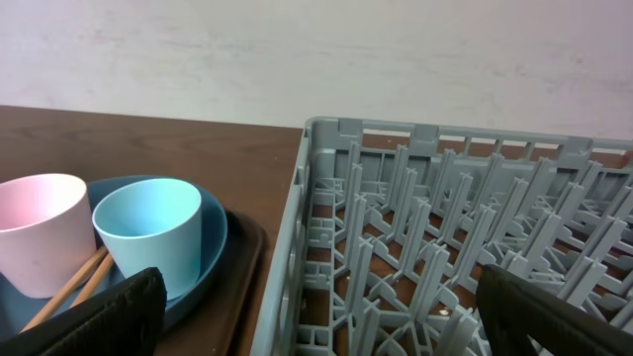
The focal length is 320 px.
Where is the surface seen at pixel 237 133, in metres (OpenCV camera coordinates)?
(-0.138, -0.078, 0.584)

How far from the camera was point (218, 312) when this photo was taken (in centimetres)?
26.3

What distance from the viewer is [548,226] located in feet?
1.046

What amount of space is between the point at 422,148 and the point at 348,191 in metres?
0.117

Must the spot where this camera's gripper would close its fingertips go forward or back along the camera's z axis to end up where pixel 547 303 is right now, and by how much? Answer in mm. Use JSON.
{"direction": "back", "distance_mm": 25}

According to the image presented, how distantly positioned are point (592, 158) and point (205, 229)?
557 mm

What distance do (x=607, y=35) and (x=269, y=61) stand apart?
0.547 metres

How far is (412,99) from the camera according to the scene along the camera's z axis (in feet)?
1.895

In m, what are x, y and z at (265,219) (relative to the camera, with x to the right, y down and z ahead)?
(-0.057, 0.050, 0.381)

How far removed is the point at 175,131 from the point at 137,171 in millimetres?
143

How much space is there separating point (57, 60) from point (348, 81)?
536 millimetres

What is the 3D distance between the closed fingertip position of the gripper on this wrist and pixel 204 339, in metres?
0.192

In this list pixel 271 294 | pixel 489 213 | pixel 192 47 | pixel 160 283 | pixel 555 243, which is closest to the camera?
pixel 160 283

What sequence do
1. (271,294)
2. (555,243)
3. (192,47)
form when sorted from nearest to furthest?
(271,294), (555,243), (192,47)

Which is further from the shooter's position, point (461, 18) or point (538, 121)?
point (538, 121)

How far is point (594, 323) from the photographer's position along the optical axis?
0.200 feet

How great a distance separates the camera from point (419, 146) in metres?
0.404

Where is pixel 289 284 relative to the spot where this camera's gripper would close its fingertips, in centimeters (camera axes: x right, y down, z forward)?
(-1.5, 3.4, 11.0)

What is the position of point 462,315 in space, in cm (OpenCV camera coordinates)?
(8.1, 7.6, 17.4)

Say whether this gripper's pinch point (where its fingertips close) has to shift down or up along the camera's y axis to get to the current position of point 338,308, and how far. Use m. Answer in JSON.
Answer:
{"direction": "down", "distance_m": 0.075}

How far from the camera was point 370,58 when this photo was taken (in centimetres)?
54.7

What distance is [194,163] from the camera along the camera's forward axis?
0.483 meters

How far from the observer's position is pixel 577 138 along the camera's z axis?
38.7 cm

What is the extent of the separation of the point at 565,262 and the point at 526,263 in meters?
0.067

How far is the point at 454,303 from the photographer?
0.269 metres

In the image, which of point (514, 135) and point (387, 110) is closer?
point (514, 135)
